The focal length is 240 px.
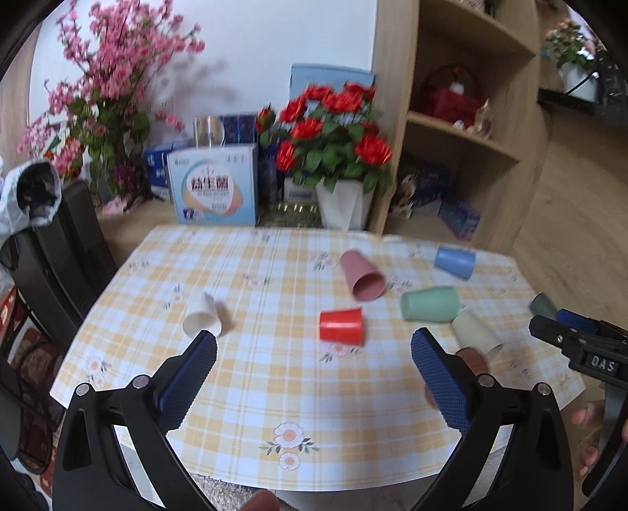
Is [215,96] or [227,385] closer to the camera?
[227,385]

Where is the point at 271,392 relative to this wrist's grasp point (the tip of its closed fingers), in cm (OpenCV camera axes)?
(-5.8, 15.4, 17.8)

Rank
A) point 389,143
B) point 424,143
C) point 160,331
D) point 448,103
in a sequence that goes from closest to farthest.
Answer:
point 160,331 → point 389,143 → point 448,103 → point 424,143

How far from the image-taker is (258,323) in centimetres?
40.6

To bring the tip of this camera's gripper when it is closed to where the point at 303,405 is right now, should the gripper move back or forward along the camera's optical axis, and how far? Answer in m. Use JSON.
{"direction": "forward", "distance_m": 0.166}

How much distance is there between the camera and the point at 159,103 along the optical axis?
690mm

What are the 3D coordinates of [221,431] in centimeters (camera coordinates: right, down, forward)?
(-12.2, 22.9, 24.8)

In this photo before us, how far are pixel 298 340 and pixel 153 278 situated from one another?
363 mm

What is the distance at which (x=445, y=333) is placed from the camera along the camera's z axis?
0.41m

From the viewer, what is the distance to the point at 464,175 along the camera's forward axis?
0.79 m

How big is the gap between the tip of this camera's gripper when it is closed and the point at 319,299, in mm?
338

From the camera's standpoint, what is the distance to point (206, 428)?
24.7 cm

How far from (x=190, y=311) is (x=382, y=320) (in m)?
0.34

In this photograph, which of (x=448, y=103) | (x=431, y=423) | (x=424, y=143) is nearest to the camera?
(x=431, y=423)

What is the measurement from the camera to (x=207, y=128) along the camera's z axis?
634 millimetres

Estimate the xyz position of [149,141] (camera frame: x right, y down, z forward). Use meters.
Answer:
(-0.715, -0.523, 0.783)

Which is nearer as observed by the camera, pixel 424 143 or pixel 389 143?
pixel 389 143

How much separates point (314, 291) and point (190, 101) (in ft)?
2.85

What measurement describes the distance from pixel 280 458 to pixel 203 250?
49.3 centimetres

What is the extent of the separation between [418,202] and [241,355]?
83.7 cm

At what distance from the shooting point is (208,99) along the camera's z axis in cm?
71.3

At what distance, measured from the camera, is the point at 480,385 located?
0.201 feet

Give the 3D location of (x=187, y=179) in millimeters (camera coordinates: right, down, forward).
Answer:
(-372, -243, 624)

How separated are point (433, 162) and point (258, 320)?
87.9 centimetres

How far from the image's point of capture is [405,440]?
251 millimetres

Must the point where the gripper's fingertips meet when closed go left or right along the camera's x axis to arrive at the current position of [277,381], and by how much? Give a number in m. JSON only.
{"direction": "left", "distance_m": 0.052}

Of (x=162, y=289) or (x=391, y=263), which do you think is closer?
(x=162, y=289)
